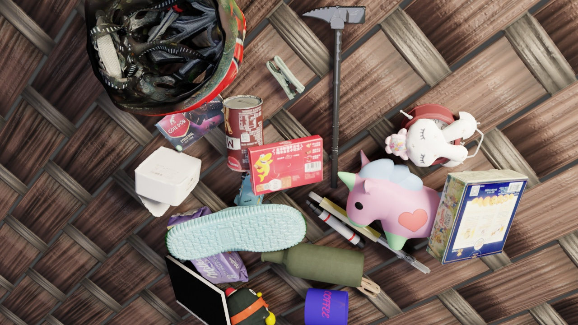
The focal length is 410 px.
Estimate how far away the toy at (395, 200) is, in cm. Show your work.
Endpoints: (337, 172), (431, 229)
Real span ~ 18.9 cm
Span in the image = sqrt((431 - 337)**2 + (229 - 172)**2) = 110 px
Depth = focal length * real span / span in the image = 410 * 18.9 / 110 = 70.4 cm
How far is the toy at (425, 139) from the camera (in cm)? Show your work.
Endpoints: (385, 143), (476, 129)
Real span ~ 14.2 cm
Span in the image = sqrt((476 - 385)**2 + (143 - 129)**2) = 92 px
Depth = focal length * real span / span in the image = 410 * 14.2 / 92 = 63.3 cm
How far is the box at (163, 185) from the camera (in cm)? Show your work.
Endpoints: (145, 207), (199, 158)
Real span ~ 14.3 cm
Span in the image = sqrt((199 - 145)**2 + (207 - 158)**2) = 73 px
Depth = focal length * real span / span in the image = 410 * 14.3 / 73 = 80.3 cm
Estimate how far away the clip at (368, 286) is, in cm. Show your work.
Endpoints: (361, 279), (380, 291)
Real span ~ 4.8 cm
Span in the image = sqrt((380 - 361)**2 + (291 - 279)**2) = 22 px
Depth = focal length * real span / span in the image = 410 * 4.8 / 22 = 89.5 cm
